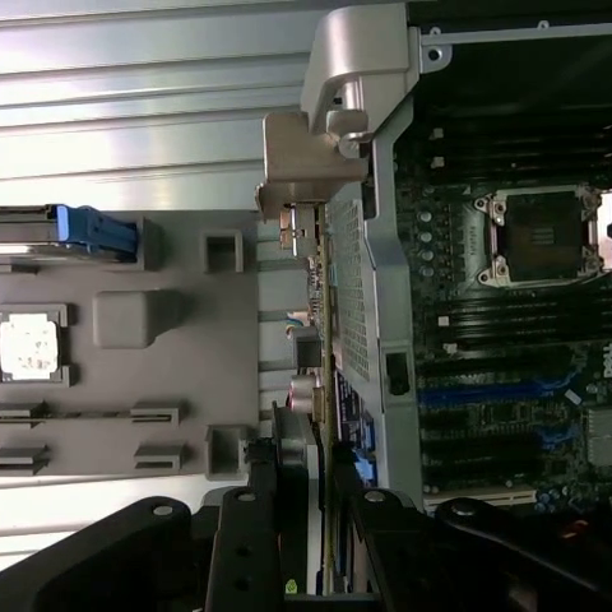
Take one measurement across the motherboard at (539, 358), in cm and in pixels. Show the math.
Real size ≈ 30.2 cm
Edge pixels: (539, 116), (539, 511)
Size in the image = 511 - 116 = 395 px
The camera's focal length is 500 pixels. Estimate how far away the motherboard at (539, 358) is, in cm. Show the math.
Depth = focal length * real size / size in the image = 500 * 30.2 / 395 = 38.2 cm
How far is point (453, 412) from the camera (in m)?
0.387
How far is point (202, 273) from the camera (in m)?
0.391
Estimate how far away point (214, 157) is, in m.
0.390
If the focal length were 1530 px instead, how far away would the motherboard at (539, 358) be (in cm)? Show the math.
Depth = focal length * real size / size in the image = 1530 * 30.2 / 395 = 117.0 cm
